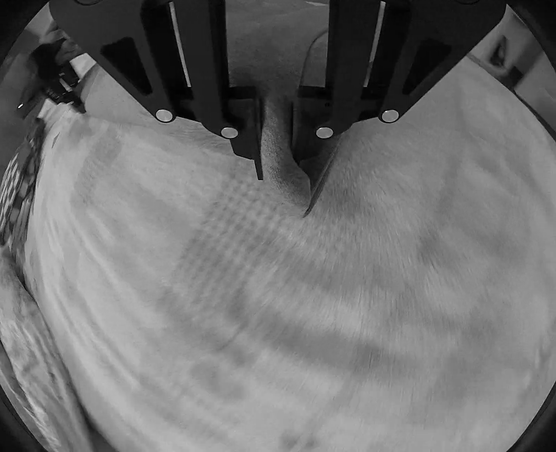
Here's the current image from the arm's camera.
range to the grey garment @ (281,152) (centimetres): 9
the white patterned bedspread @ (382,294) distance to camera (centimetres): 10
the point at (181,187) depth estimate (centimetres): 14
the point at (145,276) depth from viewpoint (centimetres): 13
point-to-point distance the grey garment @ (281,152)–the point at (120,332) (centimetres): 19
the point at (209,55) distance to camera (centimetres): 4
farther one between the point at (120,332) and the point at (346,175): point at (120,332)
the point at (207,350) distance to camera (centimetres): 12
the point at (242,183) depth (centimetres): 12
